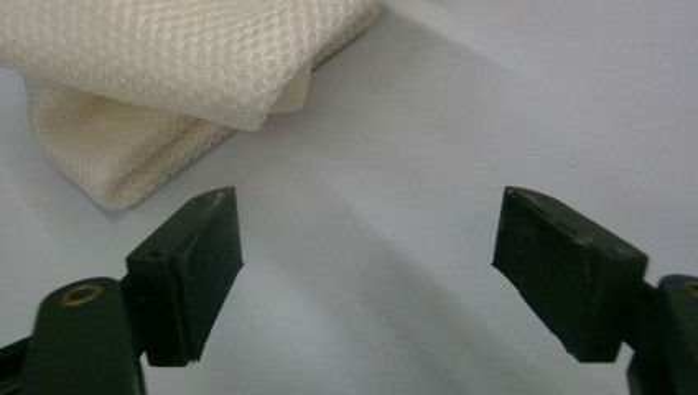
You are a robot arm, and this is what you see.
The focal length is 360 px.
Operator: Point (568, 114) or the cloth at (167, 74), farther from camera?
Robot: I'd go with point (568, 114).
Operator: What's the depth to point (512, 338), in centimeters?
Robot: About 13.2 centimeters.
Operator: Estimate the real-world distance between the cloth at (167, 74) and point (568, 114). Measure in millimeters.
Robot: I get 184 millimeters.
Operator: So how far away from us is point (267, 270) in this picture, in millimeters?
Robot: Estimated at 151 millimeters.
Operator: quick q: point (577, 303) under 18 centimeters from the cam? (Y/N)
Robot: Y.
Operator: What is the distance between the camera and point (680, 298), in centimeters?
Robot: Approximately 6.0 centimeters.
